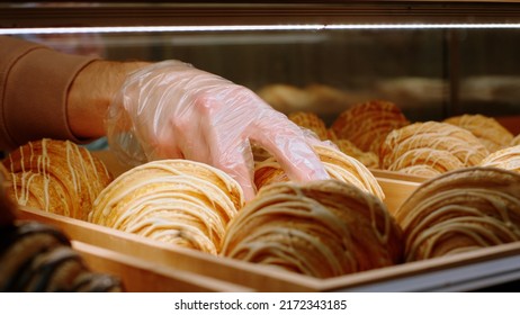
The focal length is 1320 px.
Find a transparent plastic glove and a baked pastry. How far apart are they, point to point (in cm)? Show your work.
Transparent plastic glove: at (205, 124), depth ~ 104.8 cm
Baked pastry: at (315, 230), depth ~ 78.6 cm
Gap in the image plane ~ 10.4 cm
Depth gap = 104.8 - 78.6 = 26.2 cm
Distance = sqrt(gap in the image plane**2 + depth gap**2) = sqrt(10.4**2 + 26.2**2) = 28.2 cm
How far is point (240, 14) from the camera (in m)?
0.996
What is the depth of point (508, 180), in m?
0.846
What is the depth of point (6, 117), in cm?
125.3
